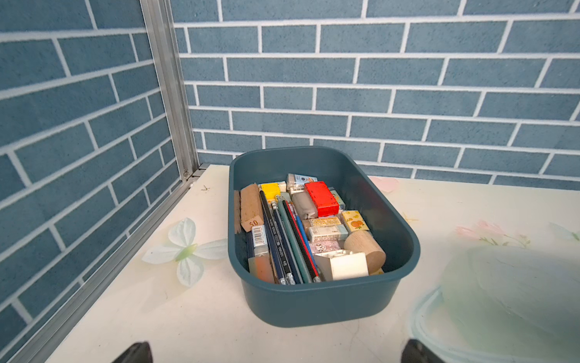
Q1. I need to know if the spot at (274,140) is closer than 100 centimeters to the camera. Return JSON.
A1. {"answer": true}

Q2. Please tell me the depth of the spot at (368,99) as seen from the camera. Give it in centimetres. Return JSON.
A2. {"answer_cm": 43.6}

Q3. If you measured straight from the spot at (508,305) to the spot at (16,209) with a ruler, what would you get, in centimetres? Return JSON.
A3. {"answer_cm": 48.4}

Q4. Which is closer to the camera if you compare the spot at (208,23) and the spot at (16,209)? Return JSON.
A4. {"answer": "spot at (16,209)"}

Q5. Which is the far one, the spot at (504,74) or the spot at (508,305)? Return JSON.
A5. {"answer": "spot at (504,74)"}

